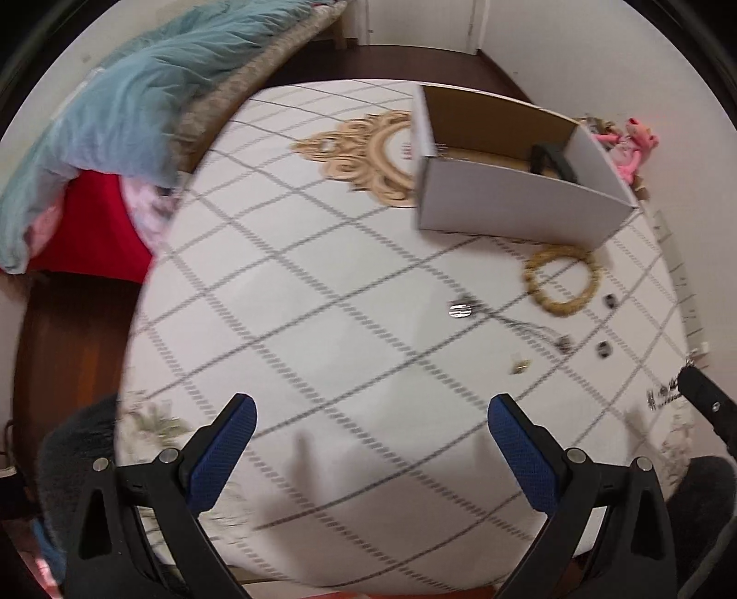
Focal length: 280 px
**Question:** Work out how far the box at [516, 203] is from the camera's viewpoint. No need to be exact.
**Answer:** That's 17 cm.

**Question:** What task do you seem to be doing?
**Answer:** Possibly putting small jewellery-like items away in a box

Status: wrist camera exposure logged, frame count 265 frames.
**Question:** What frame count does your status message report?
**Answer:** The status message reports a frame count of 265 frames.

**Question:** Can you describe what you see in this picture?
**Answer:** A table with a white cloth patterned in crossing grey lines holds an open box, a beaded ring, an ornate tan piece and some small shiny items, with a bed covered in blue bedding behind it.

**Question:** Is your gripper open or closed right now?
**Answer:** Wide open

